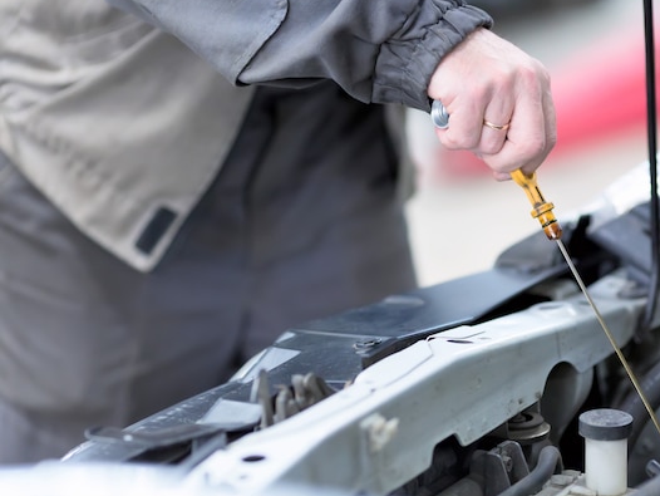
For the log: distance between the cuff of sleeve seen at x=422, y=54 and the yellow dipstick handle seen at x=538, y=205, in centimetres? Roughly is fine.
15 centimetres
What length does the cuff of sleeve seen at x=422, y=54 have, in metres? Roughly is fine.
0.11 metres
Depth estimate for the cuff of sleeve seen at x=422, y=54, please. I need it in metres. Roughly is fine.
1.17 metres
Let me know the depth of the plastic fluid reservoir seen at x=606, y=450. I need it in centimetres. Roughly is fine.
109 centimetres
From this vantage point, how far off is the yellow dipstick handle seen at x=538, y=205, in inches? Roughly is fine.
47 inches
